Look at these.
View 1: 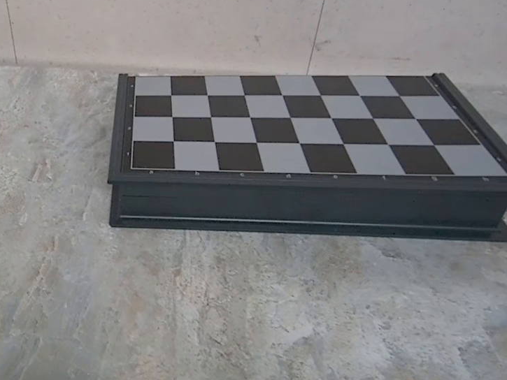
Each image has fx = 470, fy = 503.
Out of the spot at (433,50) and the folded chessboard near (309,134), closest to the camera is the folded chessboard near (309,134).
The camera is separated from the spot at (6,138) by 35cm.
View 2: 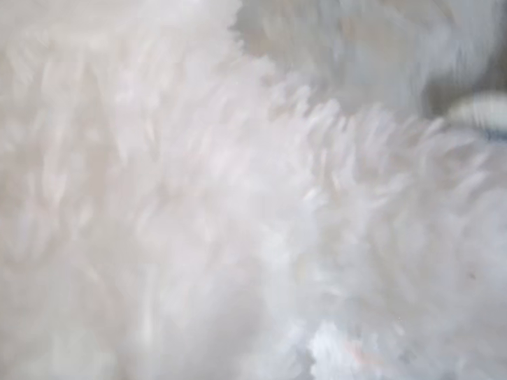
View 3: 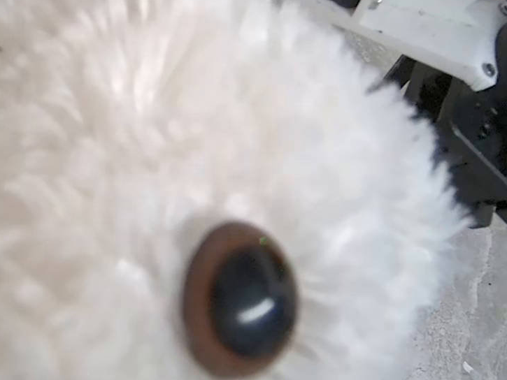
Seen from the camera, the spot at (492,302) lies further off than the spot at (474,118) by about 17cm.
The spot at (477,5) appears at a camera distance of 23cm.
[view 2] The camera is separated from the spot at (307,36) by 25cm.
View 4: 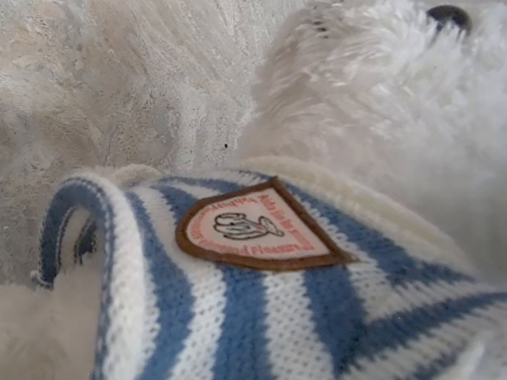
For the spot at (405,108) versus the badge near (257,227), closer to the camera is the badge near (257,227).
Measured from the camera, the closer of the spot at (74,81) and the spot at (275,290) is the spot at (275,290).
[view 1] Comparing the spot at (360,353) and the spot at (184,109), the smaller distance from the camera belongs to the spot at (360,353).
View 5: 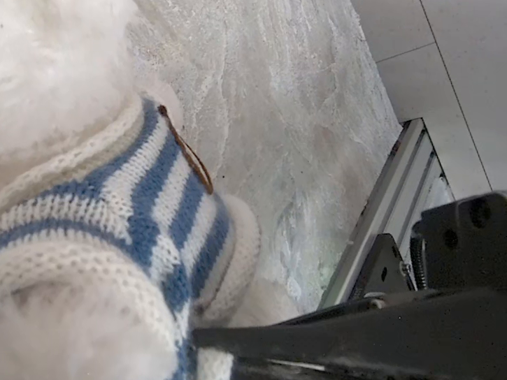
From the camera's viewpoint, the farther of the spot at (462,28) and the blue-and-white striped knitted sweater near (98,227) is the spot at (462,28).
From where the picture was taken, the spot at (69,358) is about 8cm away.
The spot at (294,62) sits 44cm from the camera.
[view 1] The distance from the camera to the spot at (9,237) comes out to 28cm.
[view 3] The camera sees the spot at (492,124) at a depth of 24cm.
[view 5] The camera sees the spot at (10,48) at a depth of 10cm.
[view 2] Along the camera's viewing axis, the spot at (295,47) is 25cm out.
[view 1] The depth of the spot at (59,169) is 34cm.
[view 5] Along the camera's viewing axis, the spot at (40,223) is 9cm out.
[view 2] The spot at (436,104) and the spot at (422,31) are 4cm apart.
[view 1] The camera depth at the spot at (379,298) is 31cm.
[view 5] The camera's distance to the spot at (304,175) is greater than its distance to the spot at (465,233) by 26cm.
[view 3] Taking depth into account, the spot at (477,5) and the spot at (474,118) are 4cm apart.
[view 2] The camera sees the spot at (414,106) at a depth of 27cm.
